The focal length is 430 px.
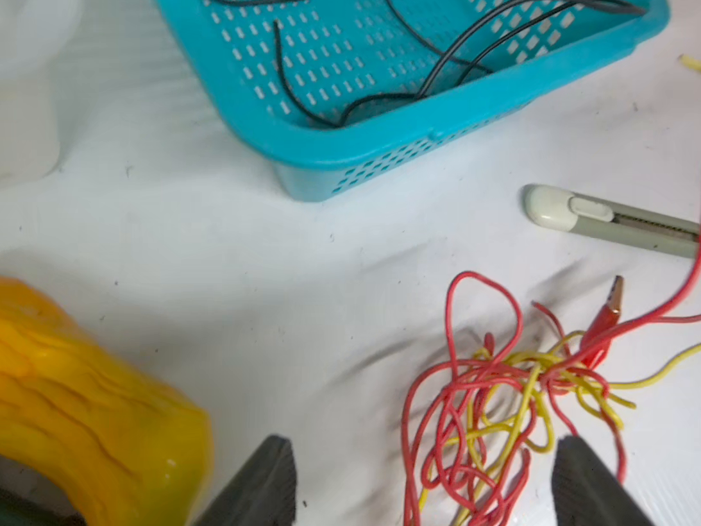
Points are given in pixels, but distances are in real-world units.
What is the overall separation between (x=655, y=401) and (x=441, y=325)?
0.460 ft

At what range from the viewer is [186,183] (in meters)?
0.24

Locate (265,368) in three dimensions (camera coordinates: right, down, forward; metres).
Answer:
(-0.037, 0.045, 0.219)

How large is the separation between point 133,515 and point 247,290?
9.6cm

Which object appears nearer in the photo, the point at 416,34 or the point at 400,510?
the point at 400,510

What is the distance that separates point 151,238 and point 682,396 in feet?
1.03

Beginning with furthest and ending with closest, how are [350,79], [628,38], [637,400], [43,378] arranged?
[350,79] → [637,400] → [628,38] → [43,378]

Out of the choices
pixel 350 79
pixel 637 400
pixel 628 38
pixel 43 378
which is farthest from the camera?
pixel 350 79

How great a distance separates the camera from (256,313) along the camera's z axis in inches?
8.92

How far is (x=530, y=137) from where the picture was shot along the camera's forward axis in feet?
0.97

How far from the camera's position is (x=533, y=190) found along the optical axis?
26.7 cm

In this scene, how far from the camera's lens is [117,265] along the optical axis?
226mm

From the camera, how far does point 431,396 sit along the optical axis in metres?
0.22

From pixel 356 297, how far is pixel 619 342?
167 millimetres

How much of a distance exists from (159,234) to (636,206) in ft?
1.03

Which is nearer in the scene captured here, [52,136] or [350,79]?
[52,136]

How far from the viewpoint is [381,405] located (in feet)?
0.72

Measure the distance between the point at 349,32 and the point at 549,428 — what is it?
0.875 ft

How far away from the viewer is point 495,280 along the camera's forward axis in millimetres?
251

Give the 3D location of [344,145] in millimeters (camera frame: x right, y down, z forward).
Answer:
(-1, -37, 142)

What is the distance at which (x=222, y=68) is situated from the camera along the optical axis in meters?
0.14

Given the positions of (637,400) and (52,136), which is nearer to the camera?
(52,136)

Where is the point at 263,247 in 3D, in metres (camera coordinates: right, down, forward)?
(-0.043, -0.009, 0.239)
